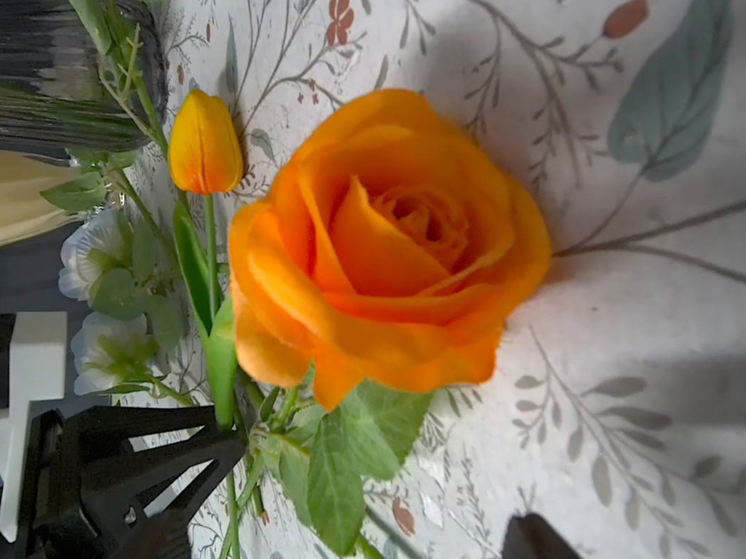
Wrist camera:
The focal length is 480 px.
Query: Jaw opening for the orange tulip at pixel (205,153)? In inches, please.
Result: The width of the orange tulip at pixel (205,153) is 1.3 inches.
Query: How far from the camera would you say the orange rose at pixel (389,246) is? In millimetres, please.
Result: Relative to the camera, the orange rose at pixel (389,246) sits at a depth of 97 millimetres.
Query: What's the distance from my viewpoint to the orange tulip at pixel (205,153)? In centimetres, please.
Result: The orange tulip at pixel (205,153) sits 22.2 centimetres from the camera.
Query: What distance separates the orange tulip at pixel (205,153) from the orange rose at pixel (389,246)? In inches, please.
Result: A string stretched from the orange tulip at pixel (205,153) to the orange rose at pixel (389,246) would measure 6.0 inches.
